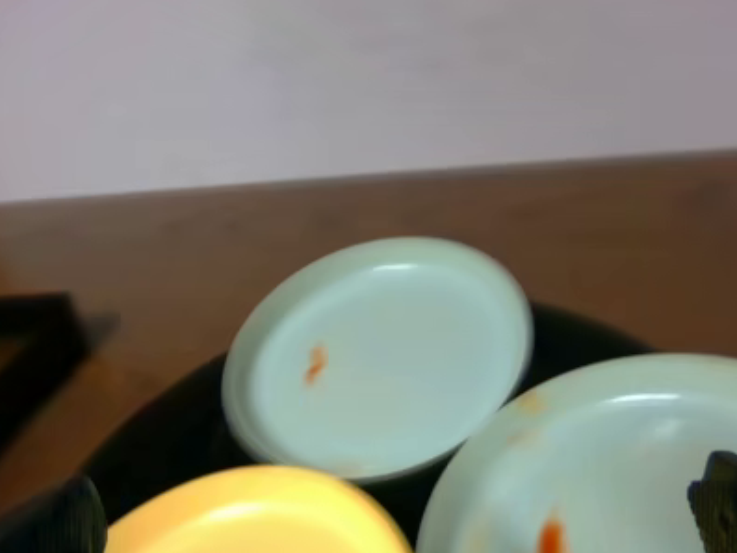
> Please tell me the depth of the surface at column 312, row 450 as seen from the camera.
approximately 0.330m
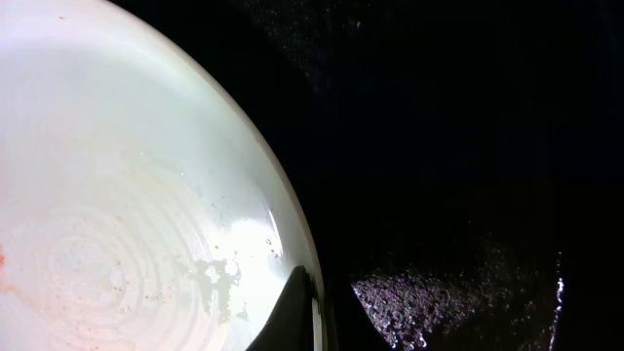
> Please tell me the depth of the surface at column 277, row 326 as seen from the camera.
approximately 0.061m
